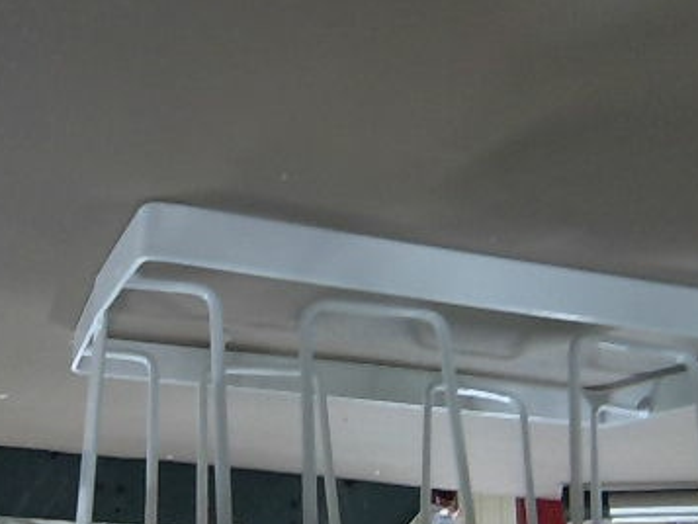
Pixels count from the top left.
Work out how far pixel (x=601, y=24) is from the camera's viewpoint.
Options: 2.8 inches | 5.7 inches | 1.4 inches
5.7 inches
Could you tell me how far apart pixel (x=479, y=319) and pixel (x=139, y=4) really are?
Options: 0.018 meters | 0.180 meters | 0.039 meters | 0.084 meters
0.180 meters
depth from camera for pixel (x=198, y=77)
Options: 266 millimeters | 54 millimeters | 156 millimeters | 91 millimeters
156 millimeters
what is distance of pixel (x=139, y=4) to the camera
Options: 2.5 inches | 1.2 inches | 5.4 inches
5.4 inches
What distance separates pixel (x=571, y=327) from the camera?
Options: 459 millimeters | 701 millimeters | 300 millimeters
300 millimeters
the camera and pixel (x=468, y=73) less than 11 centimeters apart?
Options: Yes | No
No
